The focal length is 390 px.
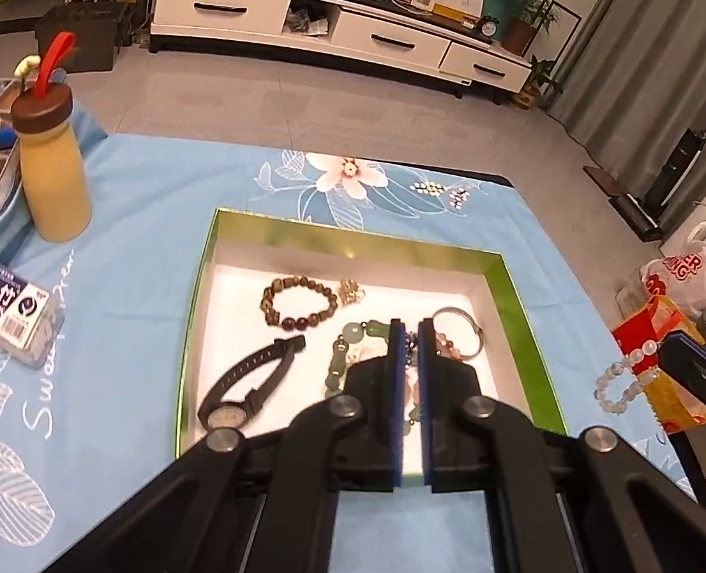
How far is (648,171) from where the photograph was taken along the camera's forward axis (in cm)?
174.0

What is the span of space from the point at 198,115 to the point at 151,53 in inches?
22.52

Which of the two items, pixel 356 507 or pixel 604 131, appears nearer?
pixel 356 507

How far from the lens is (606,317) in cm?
117.6

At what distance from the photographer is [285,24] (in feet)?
4.801

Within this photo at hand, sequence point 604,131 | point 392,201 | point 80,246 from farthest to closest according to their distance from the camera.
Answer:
point 604,131 → point 392,201 → point 80,246

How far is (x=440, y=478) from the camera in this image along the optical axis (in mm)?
71

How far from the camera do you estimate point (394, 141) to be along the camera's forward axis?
4.832ft

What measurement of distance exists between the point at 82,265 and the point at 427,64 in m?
1.912

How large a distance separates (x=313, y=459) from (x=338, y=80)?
1.859 m

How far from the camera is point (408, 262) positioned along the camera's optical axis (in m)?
0.367

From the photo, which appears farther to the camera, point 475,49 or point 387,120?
point 475,49

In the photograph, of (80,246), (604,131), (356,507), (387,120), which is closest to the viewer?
(356,507)

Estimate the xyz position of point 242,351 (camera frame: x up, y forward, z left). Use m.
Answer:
(-0.055, 0.313, 0.092)

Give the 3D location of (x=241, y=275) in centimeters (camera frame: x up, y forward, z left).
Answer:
(0.9, 35.5, 10.4)

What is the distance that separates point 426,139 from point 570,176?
2.978 feet

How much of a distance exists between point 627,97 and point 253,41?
86.05 inches

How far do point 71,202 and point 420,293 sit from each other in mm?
364

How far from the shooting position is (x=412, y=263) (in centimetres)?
37.0

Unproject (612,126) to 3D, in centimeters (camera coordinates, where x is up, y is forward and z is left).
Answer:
(97.8, 192.7, -162.8)

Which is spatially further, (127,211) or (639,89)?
(639,89)

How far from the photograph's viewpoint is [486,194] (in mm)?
574

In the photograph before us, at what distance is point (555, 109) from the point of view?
233.8cm
